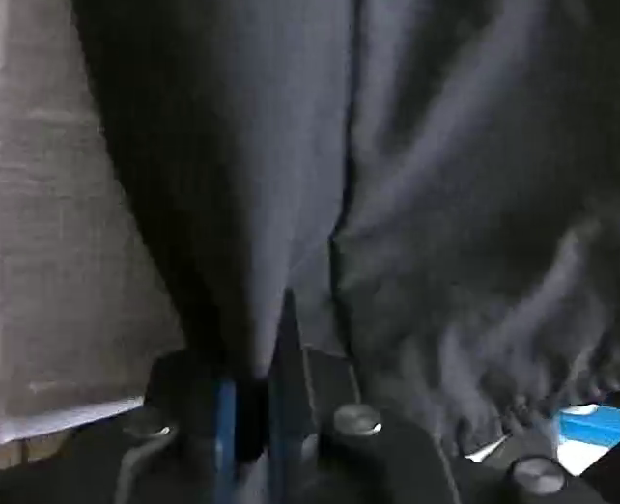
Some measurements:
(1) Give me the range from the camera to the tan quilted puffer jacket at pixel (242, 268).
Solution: I can't answer that: there isn't a tan quilted puffer jacket in the photo.
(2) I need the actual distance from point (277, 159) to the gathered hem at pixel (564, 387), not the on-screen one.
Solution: 11.7 cm
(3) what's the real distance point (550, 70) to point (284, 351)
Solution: 10.5 cm
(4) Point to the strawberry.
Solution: I don't see any strawberry in this image.
